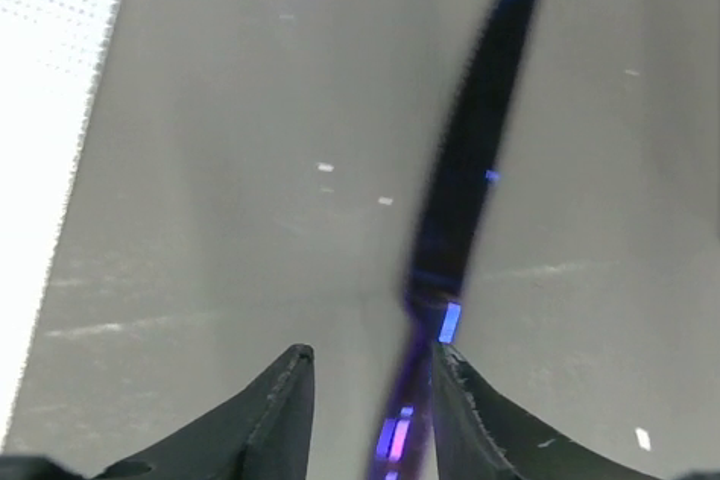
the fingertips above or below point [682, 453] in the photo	above
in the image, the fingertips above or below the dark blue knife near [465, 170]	below
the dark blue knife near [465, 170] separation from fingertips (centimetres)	7.1
